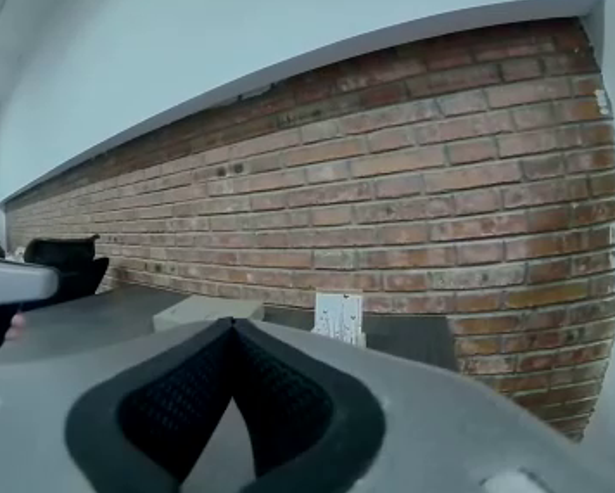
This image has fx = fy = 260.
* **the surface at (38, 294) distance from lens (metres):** 0.130
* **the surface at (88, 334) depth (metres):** 0.544
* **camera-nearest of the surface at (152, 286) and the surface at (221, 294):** surface at (221, 294)
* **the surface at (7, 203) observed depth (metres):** 2.132
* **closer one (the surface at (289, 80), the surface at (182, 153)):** surface at (289, 80)
